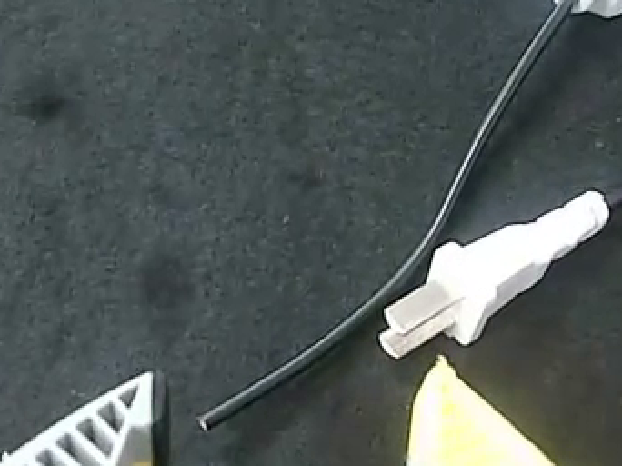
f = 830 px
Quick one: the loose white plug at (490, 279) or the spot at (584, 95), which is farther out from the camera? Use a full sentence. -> Ranking the spot at (584, 95) and the loose white plug at (490, 279) by depth, the farther comes out as the spot at (584, 95).
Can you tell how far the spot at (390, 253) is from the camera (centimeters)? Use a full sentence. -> From where the picture was taken, the spot at (390, 253) is about 18.7 cm away.
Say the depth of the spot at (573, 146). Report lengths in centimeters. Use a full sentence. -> The distance between the camera and the spot at (573, 146) comes out to 19.6 cm.
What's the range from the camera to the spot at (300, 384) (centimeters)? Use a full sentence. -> The camera sees the spot at (300, 384) at a depth of 17.5 cm.
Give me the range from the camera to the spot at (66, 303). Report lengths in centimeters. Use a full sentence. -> The camera sees the spot at (66, 303) at a depth of 18.6 cm.
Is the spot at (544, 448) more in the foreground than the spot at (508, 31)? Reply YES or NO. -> YES
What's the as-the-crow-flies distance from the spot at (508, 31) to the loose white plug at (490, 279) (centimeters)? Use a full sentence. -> The distance of the spot at (508, 31) from the loose white plug at (490, 279) is about 7.5 cm.
